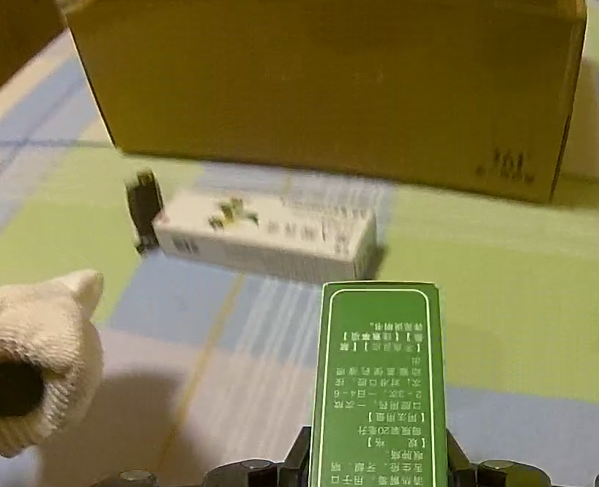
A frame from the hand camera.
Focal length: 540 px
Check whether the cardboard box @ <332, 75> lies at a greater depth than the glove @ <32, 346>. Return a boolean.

True

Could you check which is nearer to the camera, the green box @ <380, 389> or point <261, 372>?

The green box @ <380, 389>.

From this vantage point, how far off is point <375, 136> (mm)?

336 mm.

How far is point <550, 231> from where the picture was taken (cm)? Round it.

31 cm.

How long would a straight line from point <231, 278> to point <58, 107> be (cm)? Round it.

34 cm.

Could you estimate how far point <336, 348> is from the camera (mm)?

119 mm.

